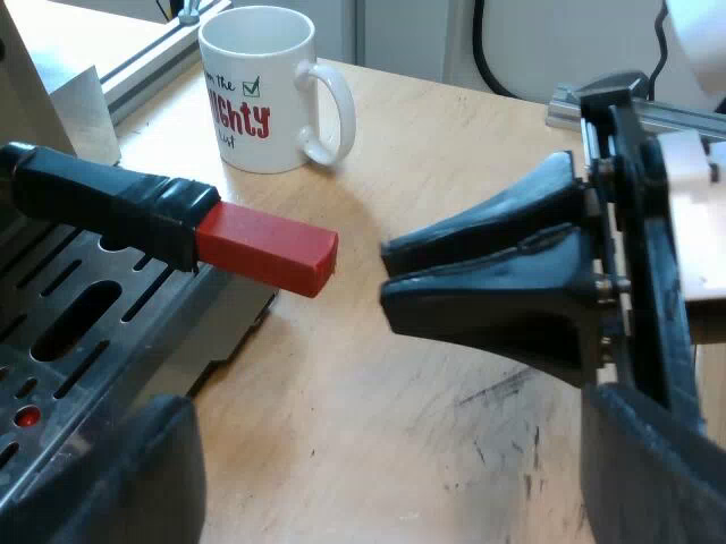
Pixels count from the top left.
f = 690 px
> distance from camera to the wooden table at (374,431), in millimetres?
Approx. 360 millimetres
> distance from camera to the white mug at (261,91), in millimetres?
Approx. 473 millimetres
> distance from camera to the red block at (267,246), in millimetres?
Approx. 231 millimetres
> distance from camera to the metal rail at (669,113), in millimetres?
Approx. 567 millimetres
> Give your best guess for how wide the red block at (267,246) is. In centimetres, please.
Approx. 2.4 centimetres
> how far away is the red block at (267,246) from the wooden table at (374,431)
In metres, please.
Approx. 0.161 metres
